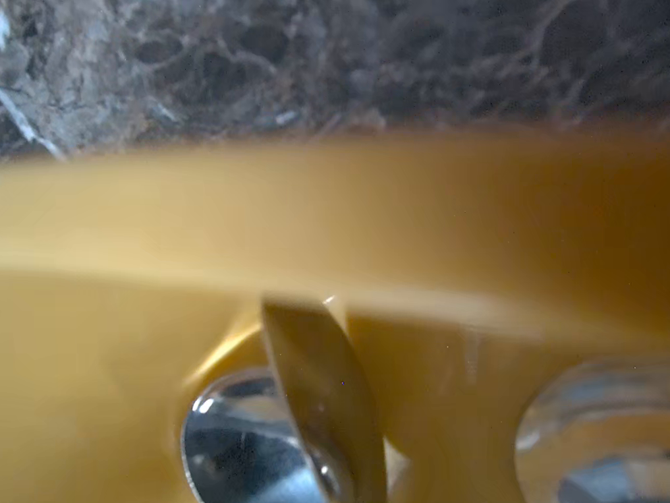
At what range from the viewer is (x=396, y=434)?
0.086m

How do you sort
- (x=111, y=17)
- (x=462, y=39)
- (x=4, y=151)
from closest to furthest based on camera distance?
(x=462, y=39), (x=111, y=17), (x=4, y=151)

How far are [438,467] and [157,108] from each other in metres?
0.099

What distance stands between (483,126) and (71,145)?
0.111 metres

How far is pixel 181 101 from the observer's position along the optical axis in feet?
0.358

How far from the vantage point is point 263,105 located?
98 mm

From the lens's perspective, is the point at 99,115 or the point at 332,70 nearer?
the point at 332,70

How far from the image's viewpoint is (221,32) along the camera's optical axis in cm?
10.1

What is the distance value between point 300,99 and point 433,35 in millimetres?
28

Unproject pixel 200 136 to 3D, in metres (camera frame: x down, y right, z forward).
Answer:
(-0.024, -0.030, 0.108)

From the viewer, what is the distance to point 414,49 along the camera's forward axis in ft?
0.265

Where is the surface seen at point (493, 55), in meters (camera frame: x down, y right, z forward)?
(-0.029, 0.026, 0.074)

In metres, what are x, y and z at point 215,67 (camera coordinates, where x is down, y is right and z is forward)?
(-0.036, -0.025, 0.103)

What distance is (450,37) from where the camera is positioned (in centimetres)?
7.7

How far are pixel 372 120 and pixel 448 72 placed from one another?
16 millimetres

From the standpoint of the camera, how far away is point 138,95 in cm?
11.6

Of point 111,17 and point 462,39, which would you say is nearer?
point 462,39

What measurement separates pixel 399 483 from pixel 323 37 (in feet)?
0.275

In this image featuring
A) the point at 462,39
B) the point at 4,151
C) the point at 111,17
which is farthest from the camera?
the point at 4,151

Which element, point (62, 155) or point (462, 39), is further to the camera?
point (62, 155)

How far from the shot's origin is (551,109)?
71 millimetres

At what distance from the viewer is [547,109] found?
0.071 meters
